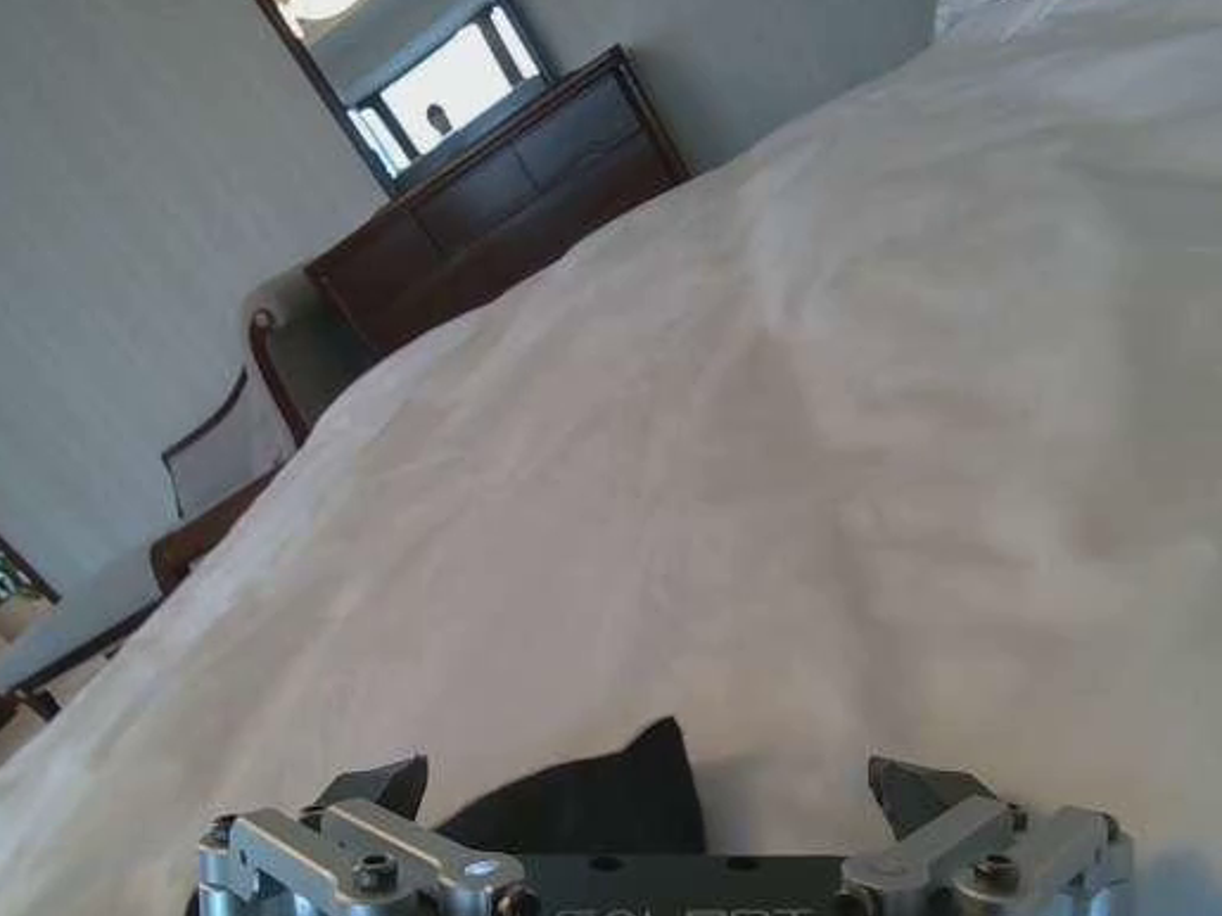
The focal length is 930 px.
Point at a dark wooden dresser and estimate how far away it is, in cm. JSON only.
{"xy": [587, 150], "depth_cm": 268.4}
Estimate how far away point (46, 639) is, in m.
3.378
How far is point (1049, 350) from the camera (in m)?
0.311
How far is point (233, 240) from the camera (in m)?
3.336
